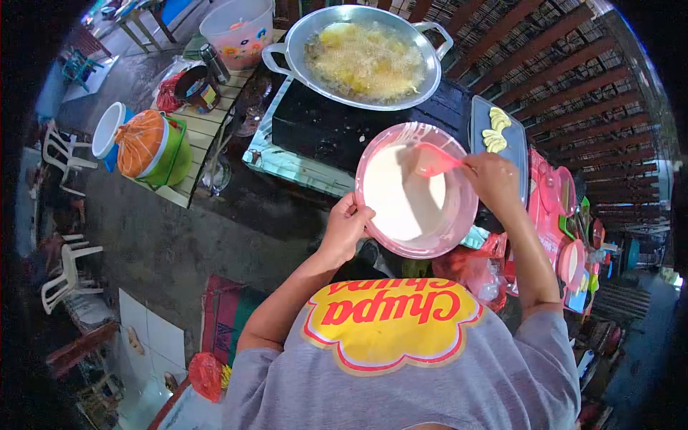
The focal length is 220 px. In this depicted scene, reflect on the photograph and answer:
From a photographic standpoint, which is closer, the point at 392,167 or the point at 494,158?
the point at 494,158

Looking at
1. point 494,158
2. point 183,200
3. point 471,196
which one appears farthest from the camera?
point 183,200

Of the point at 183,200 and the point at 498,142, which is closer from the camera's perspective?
the point at 498,142

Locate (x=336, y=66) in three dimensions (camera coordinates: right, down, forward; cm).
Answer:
(-3.3, -31.4, 36.1)

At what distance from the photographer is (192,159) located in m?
0.66

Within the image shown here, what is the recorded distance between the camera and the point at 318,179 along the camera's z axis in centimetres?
52.4

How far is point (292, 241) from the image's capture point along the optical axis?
4.027 feet

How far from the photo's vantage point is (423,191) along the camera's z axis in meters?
0.44

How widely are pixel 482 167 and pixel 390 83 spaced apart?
25.0cm

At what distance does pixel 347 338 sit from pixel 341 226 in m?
0.16

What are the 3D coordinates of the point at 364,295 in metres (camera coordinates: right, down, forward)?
(0.014, 0.086, 0.255)

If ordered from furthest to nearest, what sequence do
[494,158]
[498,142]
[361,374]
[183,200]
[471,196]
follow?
[183,200] → [498,142] → [471,196] → [494,158] → [361,374]

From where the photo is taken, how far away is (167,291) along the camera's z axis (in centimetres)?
107.2

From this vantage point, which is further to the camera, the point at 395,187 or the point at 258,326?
the point at 395,187

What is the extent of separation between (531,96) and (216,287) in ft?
7.45

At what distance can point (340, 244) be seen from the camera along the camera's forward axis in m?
0.32

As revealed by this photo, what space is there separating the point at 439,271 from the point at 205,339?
1.50 m

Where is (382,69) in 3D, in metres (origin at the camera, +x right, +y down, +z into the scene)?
(0.063, -0.321, 0.375)

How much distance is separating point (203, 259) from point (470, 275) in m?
1.36

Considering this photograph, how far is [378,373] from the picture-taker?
15.9 centimetres

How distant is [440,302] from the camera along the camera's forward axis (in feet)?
0.75

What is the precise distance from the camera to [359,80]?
0.37 metres

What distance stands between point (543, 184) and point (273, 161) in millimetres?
992
